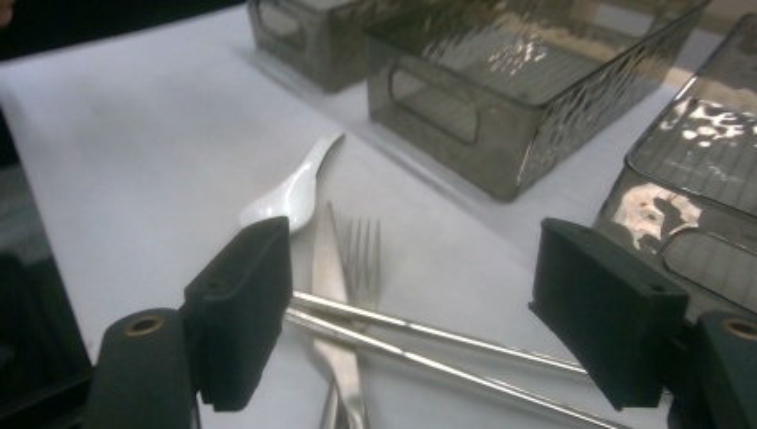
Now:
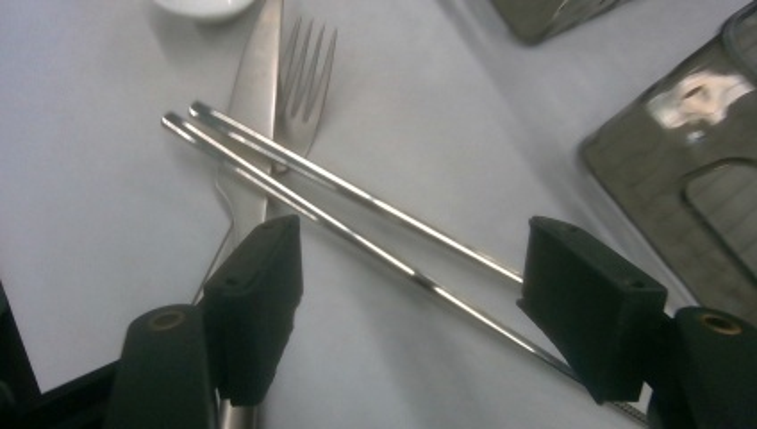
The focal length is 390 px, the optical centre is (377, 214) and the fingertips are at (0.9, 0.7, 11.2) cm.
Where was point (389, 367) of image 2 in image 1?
out of view
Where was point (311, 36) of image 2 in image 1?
[361, 228]
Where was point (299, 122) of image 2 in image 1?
[363, 289]
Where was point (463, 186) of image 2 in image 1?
[501, 309]
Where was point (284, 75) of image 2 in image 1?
[345, 259]
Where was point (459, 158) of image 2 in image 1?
[489, 289]
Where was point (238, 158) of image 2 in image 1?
[325, 323]
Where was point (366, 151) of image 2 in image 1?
[419, 299]
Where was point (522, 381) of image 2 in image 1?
out of view
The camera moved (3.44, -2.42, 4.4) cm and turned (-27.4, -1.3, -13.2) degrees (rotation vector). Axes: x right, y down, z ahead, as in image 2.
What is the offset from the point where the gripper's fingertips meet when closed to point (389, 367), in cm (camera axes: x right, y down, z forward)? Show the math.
Match in image 1: out of view, so can't triangulate
Estimated depth ≈ 15.1 cm
Right of the camera = (x − centre x) × depth ÷ focal length = (389 − 377) × 15.1 ÷ 390 = 0.5 cm
Down from the camera = (y − centre y) × depth ÷ focal length = (367 − 214) × 15.1 ÷ 390 = 5.9 cm
From the fingertips = (right, down, depth) − fingertips = (0.5, 5.9, 15.1) − (0.9, 0.7, 11.2) = (-0.4, 5.2, 3.9) cm
Would closing now pinch that exact spot? no
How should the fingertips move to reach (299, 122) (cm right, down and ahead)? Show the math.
Match in image 1: (363, 289)
Lens distortion: small
With the camera's turn undone = (363, 289) rotated by (27.4, 1.3, 13.2) degrees = (377, 96)
Shift in x = 377 − 299 = 78 px
Pixels from centre = 377 − 377 = 0 px
Depth = (focal length × move right − pixels from centre × move ahead) ÷ shift = (390 × 3.44 − 0 × 4.4) ÷ 78 = (1341.6 − 0) ÷ 78 = 1341.6 ÷ 78 = 17.2 cm
Right of the camera = (x − centre x) × depth ÷ focal length = (299 − 377) × 17.2 ÷ 390 = -3.4 cm
Down from the camera = (y − centre y) × depth ÷ focal length = (122 − 214) × 17.2 ÷ 390 = -4.1 cm
From the fingertips = (right, down, depth) − fingertips = (-3.4, -4.1, 17.2) − (0.9, 0.7, 11.2) = (-4.3, -4.8, 6.0) cm
Would closing now pinch that exact spot? no
